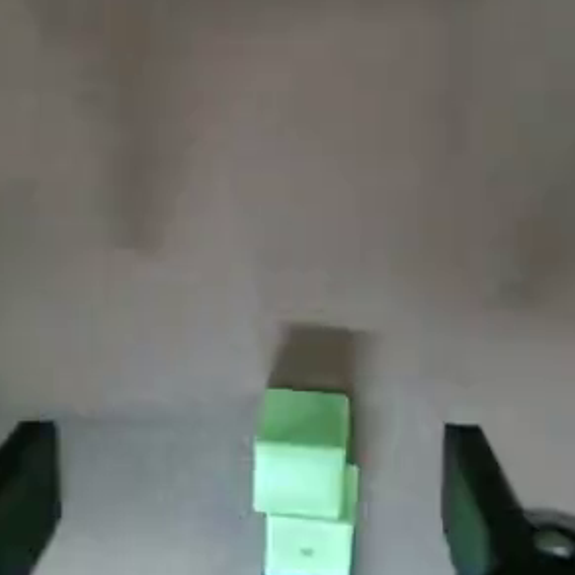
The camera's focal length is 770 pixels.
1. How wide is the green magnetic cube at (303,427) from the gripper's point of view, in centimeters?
1.9
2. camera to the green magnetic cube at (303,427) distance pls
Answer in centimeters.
16.7
